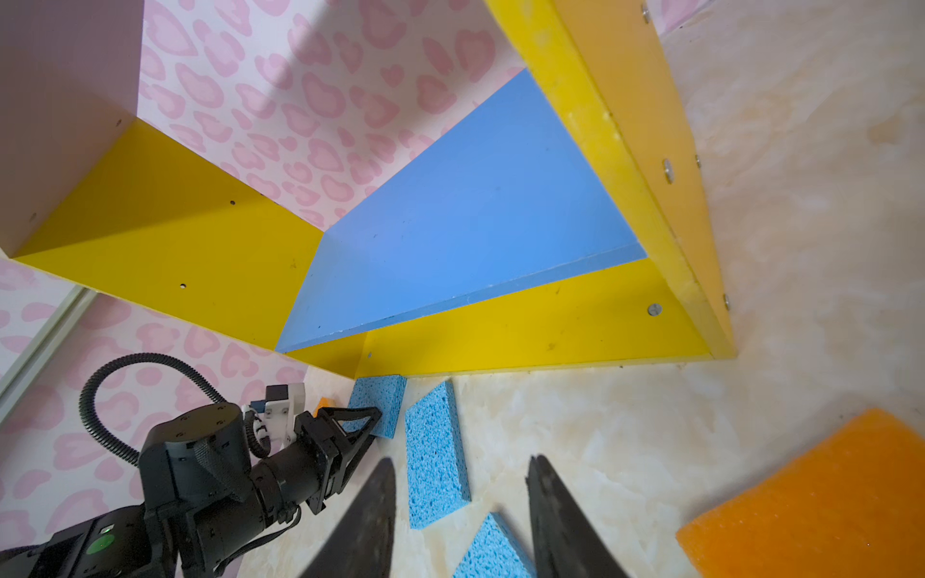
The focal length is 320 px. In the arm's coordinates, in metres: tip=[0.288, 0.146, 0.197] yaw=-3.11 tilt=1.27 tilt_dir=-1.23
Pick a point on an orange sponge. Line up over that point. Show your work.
Orange sponge: at (833, 518)
Where the gripper would land: (672, 520)
Error right in the picture: about 0.073 m
Error up in the picture: about -0.005 m
Picture right, in the arm's axes = (cos(yaw), sin(yaw)) = (cos(-3.11), sin(-3.11)) = (-1.000, -0.032)
Picture up, in the arm's axes = (-sin(yaw), cos(yaw)) = (0.032, -1.000)
Move = error right * picture right + error up * picture up = 0.073 * (-1.000, -0.032) + (-0.005) * (0.032, -1.000) = (-0.073, 0.003) m
Target = tip + move = (0.288, 0.146) + (-0.073, 0.003) = (0.215, 0.149) m
Length of the move = sqrt((-0.073)^2 + 0.003^2) = 0.073 m
Lined up to begin with (within 0.02 m)? 0.073 >= 0.02, so no
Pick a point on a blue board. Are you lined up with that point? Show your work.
Blue board: at (499, 217)
Where the gripper would land: (672, 520)
Error right in the picture: about -0.003 m
Error up in the picture: about 0.147 m
Picture right, in the arm's axes = (cos(yaw), sin(yaw)) = (cos(-3.11), sin(-3.11)) = (-1.000, -0.032)
Picture up, in the arm's axes = (-sin(yaw), cos(yaw)) = (0.032, -1.000)
Move = error right * picture right + error up * picture up = -0.003 * (-1.000, -0.032) + 0.147 * (0.032, -1.000) = (0.008, -0.147) m
Target = tip + move = (0.288, 0.146) + (0.008, -0.147) = (0.296, -0.001) m
Length of the move = sqrt(0.008^2 + (-0.147)^2) = 0.147 m
Lined up (within 0.02 m)? 0.147 >= 0.02, so no
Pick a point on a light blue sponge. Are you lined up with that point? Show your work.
Light blue sponge: at (377, 392)
Where the gripper would land: (672, 520)
Error right in the picture: about -0.323 m
Error up in the picture: about 0.166 m
Picture right, in the arm's axes = (cos(yaw), sin(yaw)) = (cos(-3.11), sin(-3.11)) = (-1.000, -0.032)
Picture up, in the arm's axes = (-sin(yaw), cos(yaw)) = (0.032, -1.000)
Move = error right * picture right + error up * picture up = -0.323 * (-1.000, -0.032) + 0.166 * (0.032, -1.000) = (0.328, -0.156) m
Target = tip + move = (0.288, 0.146) + (0.328, -0.156) = (0.616, -0.010) m
Length of the move = sqrt(0.328^2 + (-0.156)^2) = 0.363 m
Lined up (within 0.02 m)? 0.363 >= 0.02, so no
